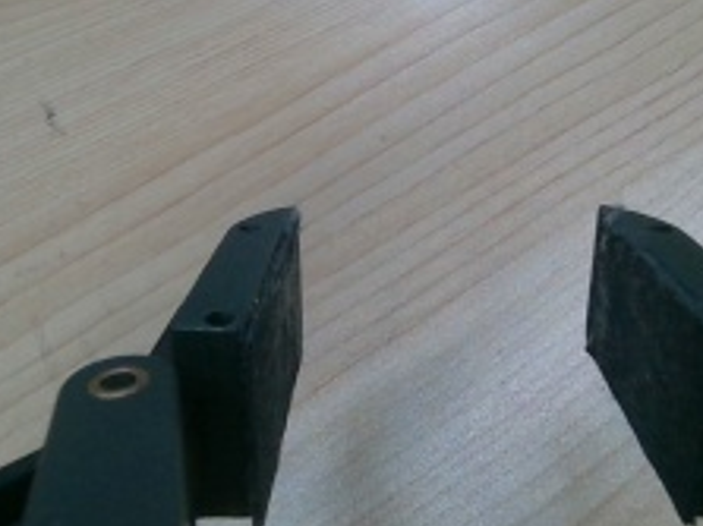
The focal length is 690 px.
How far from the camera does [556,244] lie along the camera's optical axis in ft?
0.50

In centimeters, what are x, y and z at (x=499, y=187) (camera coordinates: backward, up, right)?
(-16.3, 1.8, 3.6)

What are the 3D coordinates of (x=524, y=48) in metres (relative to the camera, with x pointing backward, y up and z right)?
(-0.184, 0.059, 0.048)

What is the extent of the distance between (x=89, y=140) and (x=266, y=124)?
5.0 centimetres

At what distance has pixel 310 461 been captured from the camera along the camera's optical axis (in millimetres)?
137

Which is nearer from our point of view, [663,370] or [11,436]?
[663,370]

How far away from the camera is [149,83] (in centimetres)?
19.8

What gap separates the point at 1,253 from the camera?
0.573 feet

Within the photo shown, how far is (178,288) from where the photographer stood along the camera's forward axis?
0.532 ft

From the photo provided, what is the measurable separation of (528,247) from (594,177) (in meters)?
0.03

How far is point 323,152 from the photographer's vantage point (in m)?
0.18

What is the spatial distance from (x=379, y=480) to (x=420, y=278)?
0.146ft

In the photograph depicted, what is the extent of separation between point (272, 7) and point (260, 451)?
0.16 metres

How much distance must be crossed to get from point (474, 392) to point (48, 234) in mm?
113

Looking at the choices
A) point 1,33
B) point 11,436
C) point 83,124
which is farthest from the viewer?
point 1,33

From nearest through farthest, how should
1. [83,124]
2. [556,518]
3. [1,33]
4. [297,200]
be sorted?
[556,518]
[297,200]
[83,124]
[1,33]

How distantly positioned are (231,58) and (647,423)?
0.511 ft

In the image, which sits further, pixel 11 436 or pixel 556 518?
pixel 11 436

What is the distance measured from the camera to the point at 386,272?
6.14 inches

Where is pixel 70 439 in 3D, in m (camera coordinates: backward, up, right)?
(-0.062, -0.016, -0.025)

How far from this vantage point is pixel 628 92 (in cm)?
17.1

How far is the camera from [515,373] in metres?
0.14

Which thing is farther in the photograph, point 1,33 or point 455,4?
point 1,33
